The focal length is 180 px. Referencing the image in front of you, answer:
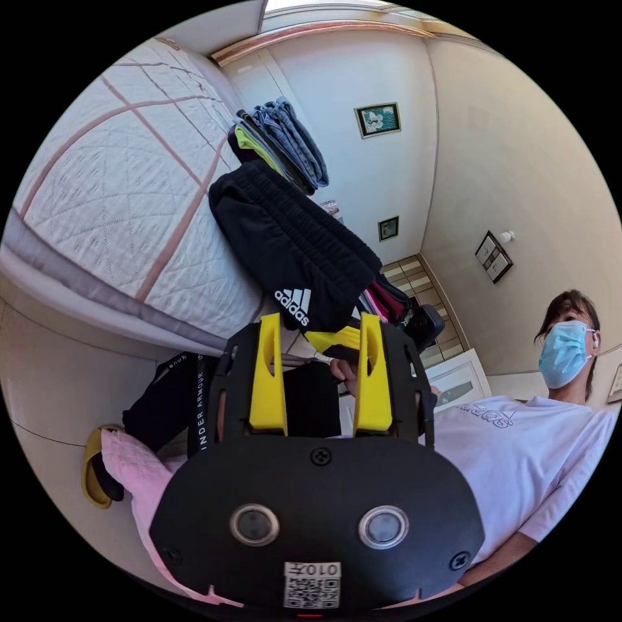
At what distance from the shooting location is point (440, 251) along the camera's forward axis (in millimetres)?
3624

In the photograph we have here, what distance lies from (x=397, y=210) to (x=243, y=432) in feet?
14.126

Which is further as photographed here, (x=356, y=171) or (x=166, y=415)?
(x=356, y=171)

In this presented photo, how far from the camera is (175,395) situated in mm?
465

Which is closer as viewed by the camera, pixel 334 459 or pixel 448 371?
pixel 334 459

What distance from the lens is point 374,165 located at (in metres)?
2.264

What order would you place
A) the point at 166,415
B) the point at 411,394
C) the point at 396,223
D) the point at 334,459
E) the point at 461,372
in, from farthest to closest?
1. the point at 396,223
2. the point at 461,372
3. the point at 166,415
4. the point at 411,394
5. the point at 334,459

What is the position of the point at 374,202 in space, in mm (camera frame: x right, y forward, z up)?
(1190, 2974, 2208)

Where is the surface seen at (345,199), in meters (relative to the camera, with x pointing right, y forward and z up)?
(0.600, 2.841, 2.108)

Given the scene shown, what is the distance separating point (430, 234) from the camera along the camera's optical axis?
3.696 meters

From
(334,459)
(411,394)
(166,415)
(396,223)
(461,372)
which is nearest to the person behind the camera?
(334,459)

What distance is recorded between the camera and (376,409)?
66mm

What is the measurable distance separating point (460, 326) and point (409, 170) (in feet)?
12.950

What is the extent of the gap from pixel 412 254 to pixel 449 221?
78.29 inches

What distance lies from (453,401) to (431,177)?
4.014 meters

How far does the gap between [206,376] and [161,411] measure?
201mm

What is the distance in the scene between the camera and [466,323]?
3.607m

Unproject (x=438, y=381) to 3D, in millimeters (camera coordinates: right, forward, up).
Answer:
(1872, 2227, -944)

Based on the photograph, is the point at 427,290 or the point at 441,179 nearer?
the point at 441,179

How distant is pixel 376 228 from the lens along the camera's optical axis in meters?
3.622

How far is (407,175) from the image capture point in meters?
2.437

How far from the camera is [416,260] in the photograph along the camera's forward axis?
4746mm

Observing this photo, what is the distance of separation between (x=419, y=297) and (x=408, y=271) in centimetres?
84.6
